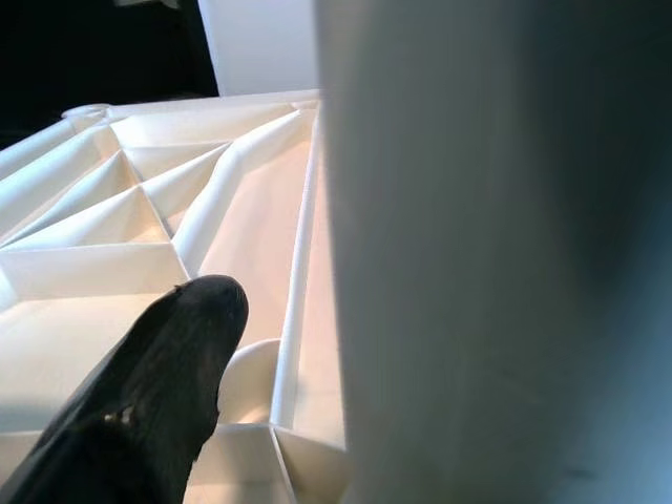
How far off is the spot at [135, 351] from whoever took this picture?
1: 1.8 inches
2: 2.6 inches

2

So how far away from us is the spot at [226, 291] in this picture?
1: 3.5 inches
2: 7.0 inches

1

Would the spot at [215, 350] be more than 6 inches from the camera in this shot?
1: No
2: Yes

1

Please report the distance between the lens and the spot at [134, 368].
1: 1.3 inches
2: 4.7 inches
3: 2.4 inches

3

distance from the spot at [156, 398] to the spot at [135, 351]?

0.4 inches

